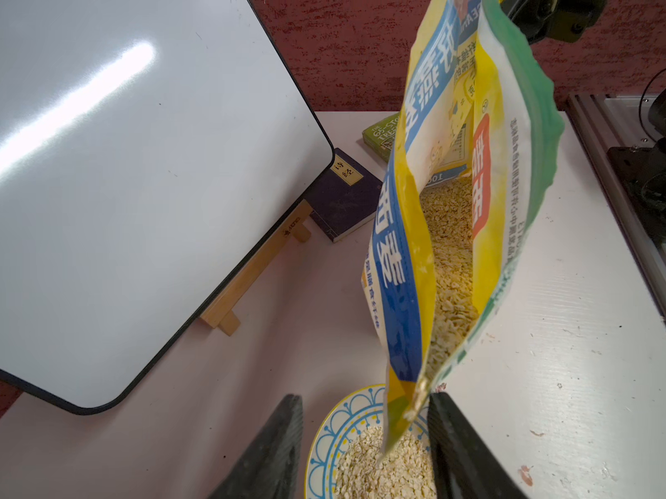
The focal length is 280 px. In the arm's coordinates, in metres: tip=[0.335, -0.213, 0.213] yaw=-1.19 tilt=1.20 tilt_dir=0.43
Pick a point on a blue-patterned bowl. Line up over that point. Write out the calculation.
Blue-patterned bowl: at (336, 423)
Going straight down, the gripper lands at: (392, 468)
Gap right in the image ≈ -0.044 m
Gap up in the image ≈ 0.027 m
Image right, in the arm's axes = (cos(yaw), sin(yaw)) = (cos(-1.19), sin(-1.19)) = (0.372, -0.928)
Image up, in the arm's axes = (-sin(yaw), cos(yaw)) = (0.928, 0.372)
Move = gap right × image right + gap up × image up = -0.044 × (0.372, -0.928) + 0.027 × (0.928, 0.372) = (0.009, 0.051) m
New position = tip + move = (0.335, -0.213) + (0.009, 0.051) = (0.344, -0.162) m
Length of the move = √(0.009² + 0.051²) = 0.052 m
Lined up before moving (within 0.02 m)? 0.052 ≥ 0.02, so no
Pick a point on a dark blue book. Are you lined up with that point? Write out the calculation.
Dark blue book: at (342, 194)
Going straight down, the gripper lands at: (392, 468)
Gap right in the image ≈ -0.063 m
Gap up in the image ≈ 0.355 m
Image right, in the arm's axes = (cos(yaw), sin(yaw)) = (cos(-1.19), sin(-1.19)) = (0.372, -0.928)
Image up, in the arm's axes = (-sin(yaw), cos(yaw)) = (0.928, 0.372)
Move = gap right × image right + gap up × image up = -0.063 × (0.372, -0.928) + 0.355 × (0.928, 0.372) = (0.306, 0.191) m
New position = tip + move = (0.335, -0.213) + (0.306, 0.191) = (0.641, -0.022) m
Length of the move = √(0.306² + 0.191²) = 0.361 m
Lined up (within 0.02 m)? 0.361 ≥ 0.02, so no
